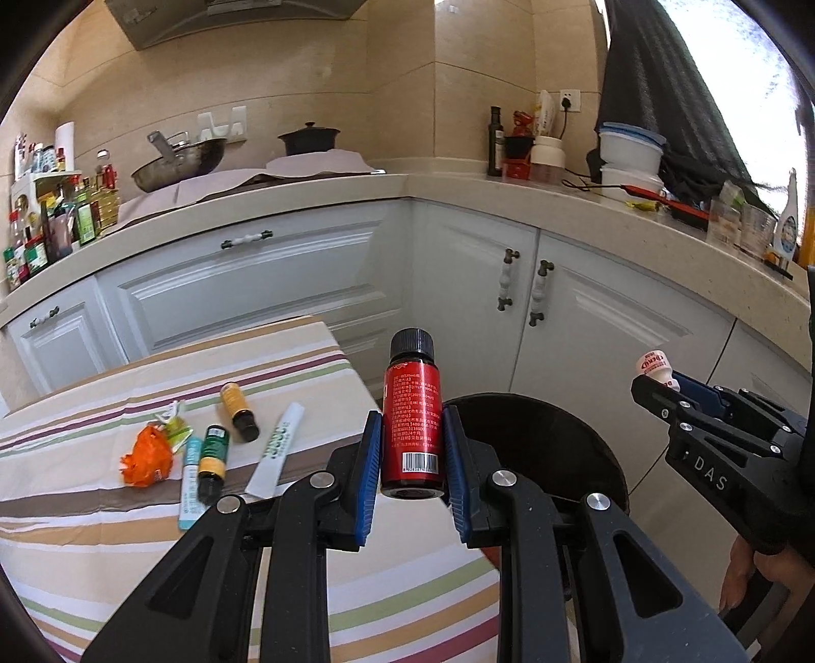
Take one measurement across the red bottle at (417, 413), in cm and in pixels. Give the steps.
Physical size ~ 2.2 cm
Opposite edges: (383, 413), (441, 413)
Size in pixels = 441 - 383 = 58 px
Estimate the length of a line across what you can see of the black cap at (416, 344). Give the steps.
Physical size ~ 1.9 cm
Opposite edges: (391, 344), (433, 345)
Size in pixels = sqrt((433 - 391)**2 + (345 - 344)**2) = 42 px
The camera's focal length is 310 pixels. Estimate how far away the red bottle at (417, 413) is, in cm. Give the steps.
Distance from the camera = focal length * physical size / size in pixels = 310 * 2.2 / 58 = 11.8 cm
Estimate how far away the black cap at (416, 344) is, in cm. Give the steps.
Distance from the camera = focal length * physical size / size in pixels = 310 * 1.9 / 42 = 14.0 cm
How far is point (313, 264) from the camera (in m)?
0.712
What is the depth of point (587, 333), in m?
0.443
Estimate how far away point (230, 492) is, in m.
0.196
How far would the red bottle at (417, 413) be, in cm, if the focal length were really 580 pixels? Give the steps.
Distance from the camera = focal length * physical size / size in pixels = 580 * 2.2 / 58 = 22.0 cm
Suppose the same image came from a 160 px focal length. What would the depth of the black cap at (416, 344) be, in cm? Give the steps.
Distance from the camera = focal length * physical size / size in pixels = 160 * 1.9 / 42 = 7.2 cm
